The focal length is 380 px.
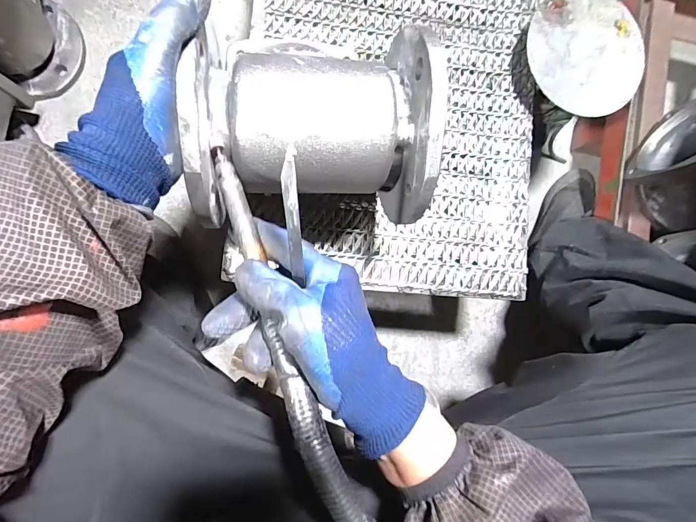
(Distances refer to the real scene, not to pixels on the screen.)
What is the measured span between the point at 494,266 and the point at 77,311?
0.45m

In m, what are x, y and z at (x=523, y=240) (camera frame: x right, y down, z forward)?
(0.235, -0.028, 0.503)

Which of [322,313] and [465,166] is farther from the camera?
[465,166]

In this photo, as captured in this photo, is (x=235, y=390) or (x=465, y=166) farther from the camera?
(x=465, y=166)

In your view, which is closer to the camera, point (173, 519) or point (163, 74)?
point (163, 74)

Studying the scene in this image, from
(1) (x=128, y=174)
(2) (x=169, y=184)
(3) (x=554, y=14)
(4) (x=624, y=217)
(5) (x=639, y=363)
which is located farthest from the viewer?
(4) (x=624, y=217)

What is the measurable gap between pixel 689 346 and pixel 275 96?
41.1 centimetres

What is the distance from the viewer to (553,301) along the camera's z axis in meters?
0.55

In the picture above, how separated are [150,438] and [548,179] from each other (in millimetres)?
775

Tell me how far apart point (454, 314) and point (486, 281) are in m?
0.22

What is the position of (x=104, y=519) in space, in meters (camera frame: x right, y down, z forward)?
(-0.161, 0.171, 0.257)

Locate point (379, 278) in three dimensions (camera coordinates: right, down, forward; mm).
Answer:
(41, 22, 485)

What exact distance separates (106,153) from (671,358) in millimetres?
464

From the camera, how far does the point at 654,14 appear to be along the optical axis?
2.054 ft

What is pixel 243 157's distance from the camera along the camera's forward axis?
30.0 cm

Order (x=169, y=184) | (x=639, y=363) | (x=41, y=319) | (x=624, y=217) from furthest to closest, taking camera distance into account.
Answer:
1. (x=624, y=217)
2. (x=639, y=363)
3. (x=169, y=184)
4. (x=41, y=319)

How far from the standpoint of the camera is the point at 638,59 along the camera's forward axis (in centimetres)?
49.2

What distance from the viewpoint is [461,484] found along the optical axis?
0.23 meters

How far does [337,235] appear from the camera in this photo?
481 mm

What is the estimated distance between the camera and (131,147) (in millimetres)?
227

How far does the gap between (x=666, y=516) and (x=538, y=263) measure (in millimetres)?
374

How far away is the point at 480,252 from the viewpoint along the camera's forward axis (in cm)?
50.5

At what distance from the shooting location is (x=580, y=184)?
694 mm
